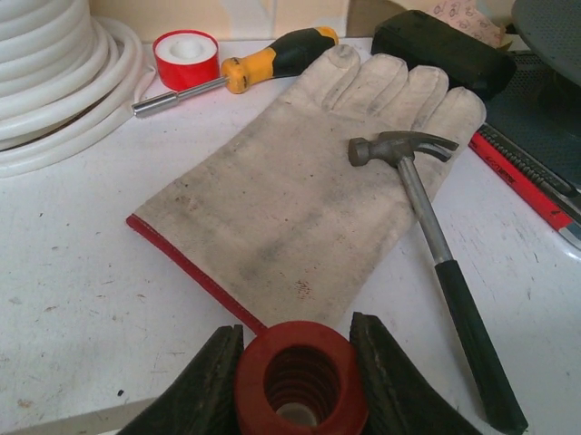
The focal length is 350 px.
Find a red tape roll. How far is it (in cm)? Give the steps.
Pixel: (186, 53)
Opposite edges: (157, 65), (217, 51)
Size in pixels = sqrt((217 - 157)**2 + (65 - 51)**2) = 62 px
Actual size ~ 4.7 cm
Depth = focal length * actual size / size in pixels = 350 * 4.7 / 62 = 26.5 cm
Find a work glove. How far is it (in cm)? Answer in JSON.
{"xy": [279, 227], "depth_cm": 19.7}
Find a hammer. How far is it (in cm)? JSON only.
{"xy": [394, 147], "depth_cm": 21.4}
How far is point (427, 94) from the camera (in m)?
0.266
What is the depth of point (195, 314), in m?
0.181
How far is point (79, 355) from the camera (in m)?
0.164
